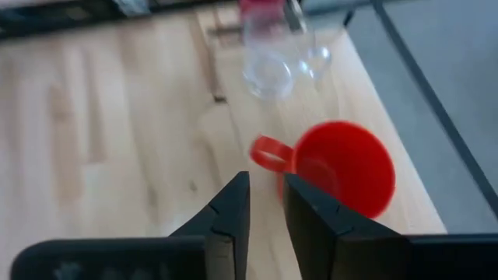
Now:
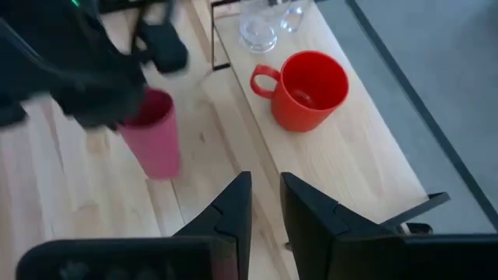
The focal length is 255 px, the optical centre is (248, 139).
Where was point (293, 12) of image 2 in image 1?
[318, 54]
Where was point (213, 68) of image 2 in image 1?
[215, 99]
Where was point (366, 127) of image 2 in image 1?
[406, 214]
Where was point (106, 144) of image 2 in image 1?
[77, 189]
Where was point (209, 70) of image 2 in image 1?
[209, 102]
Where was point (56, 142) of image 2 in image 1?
[17, 183]
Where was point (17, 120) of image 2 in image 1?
moved
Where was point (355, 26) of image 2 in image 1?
[383, 42]
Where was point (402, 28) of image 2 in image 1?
[435, 46]
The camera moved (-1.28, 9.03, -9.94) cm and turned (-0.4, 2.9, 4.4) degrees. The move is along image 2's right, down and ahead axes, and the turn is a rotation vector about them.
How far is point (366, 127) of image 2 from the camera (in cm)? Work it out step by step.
In image 1: (406, 214)
Lens distortion: small
Corrected for the turn = (406, 214) rotated by (0.4, -2.9, -4.4) degrees = (393, 198)
Parallax in y = 198 - 127 = 71 px
Pixels from centre = 198 - 139 = 59 px
Depth = (focal length * move down - pixels from centre * move ahead) / parallax = (255 * 9.03 - 59 * (-9.94)) / 71 = (2302.65 - (-586.46)) / 71 = 2889.11 / 71 = 40.7 cm
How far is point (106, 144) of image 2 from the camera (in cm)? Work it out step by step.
In image 1: (77, 189)
Lens distortion: small
Corrected for the turn = (77, 189) rotated by (0.4, -2.9, -4.4) degrees = (62, 203)
Parallax in y = 203 - 144 = 59 px
Pixels from centre = 203 - 139 = 64 px
Depth = (focal length * move down - pixels from centre * move ahead) / parallax = (255 * 9.03 - 64 * (-9.94)) / 59 = (2302.65 - (-636.16)) / 59 = 2938.81 / 59 = 49.8 cm
